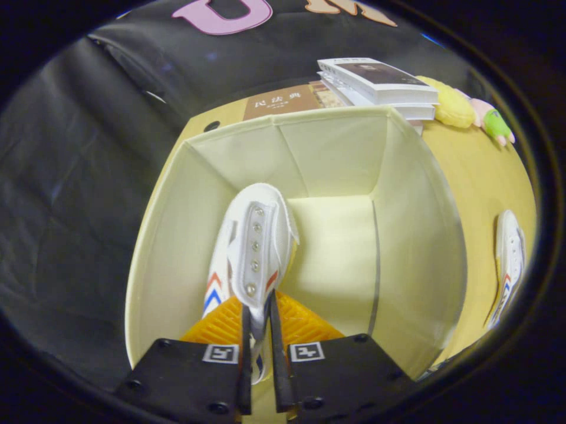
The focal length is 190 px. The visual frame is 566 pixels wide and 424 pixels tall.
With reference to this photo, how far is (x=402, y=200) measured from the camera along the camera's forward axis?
0.470ft

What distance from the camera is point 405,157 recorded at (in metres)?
0.120

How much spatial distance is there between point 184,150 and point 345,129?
15.2cm

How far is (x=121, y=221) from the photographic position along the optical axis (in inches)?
18.14

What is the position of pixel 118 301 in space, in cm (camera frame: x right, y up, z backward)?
(-50.6, -32.3, -37.2)

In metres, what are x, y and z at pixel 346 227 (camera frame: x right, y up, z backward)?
(0.083, -0.021, -0.241)

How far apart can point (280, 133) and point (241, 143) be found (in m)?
0.041

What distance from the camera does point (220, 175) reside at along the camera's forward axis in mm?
224

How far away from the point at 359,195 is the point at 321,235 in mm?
82

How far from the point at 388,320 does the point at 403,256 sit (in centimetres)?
8.2

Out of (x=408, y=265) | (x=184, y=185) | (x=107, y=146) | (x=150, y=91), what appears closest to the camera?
(x=408, y=265)

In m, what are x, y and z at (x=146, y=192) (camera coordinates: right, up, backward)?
(-0.479, 0.085, -0.561)

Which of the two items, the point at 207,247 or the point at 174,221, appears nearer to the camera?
the point at 174,221

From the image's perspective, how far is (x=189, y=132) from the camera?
0.524 metres

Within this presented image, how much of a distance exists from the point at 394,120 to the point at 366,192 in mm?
139

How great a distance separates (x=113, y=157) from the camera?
0.428 meters

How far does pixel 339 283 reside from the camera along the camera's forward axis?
0.717 feet

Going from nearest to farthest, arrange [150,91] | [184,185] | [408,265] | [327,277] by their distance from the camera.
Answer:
[408,265], [184,185], [327,277], [150,91]

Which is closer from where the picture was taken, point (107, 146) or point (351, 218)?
point (351, 218)

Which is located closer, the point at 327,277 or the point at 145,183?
the point at 327,277

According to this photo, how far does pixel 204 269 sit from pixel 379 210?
212mm

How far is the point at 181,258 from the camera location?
14.9cm

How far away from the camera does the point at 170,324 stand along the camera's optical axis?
11.3 cm
